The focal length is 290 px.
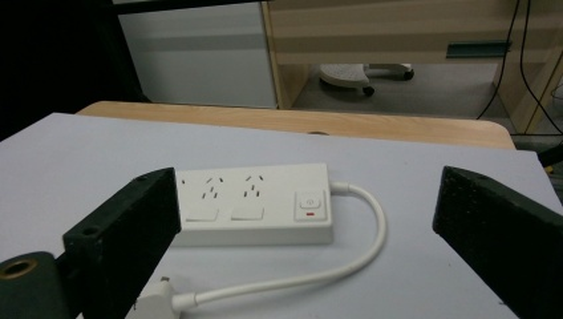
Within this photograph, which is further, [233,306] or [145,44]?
[145,44]

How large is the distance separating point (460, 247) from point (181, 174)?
0.955 ft

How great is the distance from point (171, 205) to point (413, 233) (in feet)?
0.748

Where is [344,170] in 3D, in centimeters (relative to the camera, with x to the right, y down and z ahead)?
(7.4, 1.2, 33.1)

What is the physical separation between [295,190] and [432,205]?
0.432ft

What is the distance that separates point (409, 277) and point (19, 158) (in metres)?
0.581

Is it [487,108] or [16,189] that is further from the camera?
[487,108]

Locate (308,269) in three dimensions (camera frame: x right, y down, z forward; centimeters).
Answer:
(2.4, 9.1, 24.0)

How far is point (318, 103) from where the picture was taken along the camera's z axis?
5.859ft

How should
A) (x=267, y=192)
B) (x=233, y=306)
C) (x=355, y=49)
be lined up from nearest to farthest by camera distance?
(x=233, y=306) < (x=267, y=192) < (x=355, y=49)

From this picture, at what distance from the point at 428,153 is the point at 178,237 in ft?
0.942

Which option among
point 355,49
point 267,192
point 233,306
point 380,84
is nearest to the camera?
point 233,306

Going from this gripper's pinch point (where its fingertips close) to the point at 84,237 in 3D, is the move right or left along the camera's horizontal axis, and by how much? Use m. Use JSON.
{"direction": "left", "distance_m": 0.049}

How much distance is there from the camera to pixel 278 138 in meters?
0.403

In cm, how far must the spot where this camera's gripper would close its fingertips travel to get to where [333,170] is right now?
22.7

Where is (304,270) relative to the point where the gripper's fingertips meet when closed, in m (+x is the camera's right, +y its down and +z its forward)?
(0.011, 0.084, 0.128)

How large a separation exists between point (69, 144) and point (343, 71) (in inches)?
64.65

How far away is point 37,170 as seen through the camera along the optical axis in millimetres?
424

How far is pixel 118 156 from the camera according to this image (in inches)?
16.77

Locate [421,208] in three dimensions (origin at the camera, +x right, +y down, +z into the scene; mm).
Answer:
(135, 46, 274)

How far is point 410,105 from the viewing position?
5.333 feet

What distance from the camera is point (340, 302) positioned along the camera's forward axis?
215mm

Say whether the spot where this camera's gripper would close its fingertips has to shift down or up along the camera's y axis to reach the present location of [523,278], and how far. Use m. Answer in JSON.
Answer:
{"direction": "down", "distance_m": 0.020}

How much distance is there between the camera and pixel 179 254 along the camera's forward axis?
0.269m

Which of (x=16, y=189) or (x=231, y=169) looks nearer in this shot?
(x=231, y=169)

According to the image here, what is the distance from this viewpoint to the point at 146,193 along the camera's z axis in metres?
0.078

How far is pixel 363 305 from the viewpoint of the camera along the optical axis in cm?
21.1
